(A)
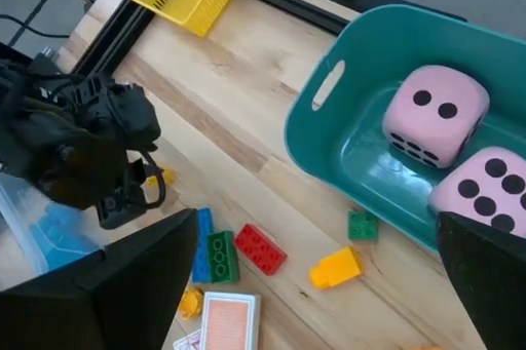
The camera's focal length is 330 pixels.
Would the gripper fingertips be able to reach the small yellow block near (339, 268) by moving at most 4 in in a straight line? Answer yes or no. No.
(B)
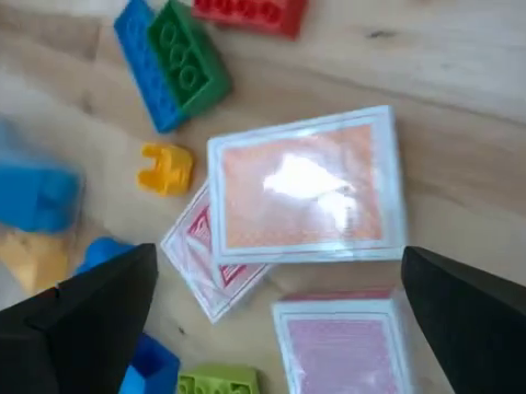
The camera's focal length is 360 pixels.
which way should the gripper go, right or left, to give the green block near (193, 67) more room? right
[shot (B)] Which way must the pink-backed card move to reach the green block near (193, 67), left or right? left
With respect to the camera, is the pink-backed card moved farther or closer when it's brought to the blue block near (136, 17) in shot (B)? farther
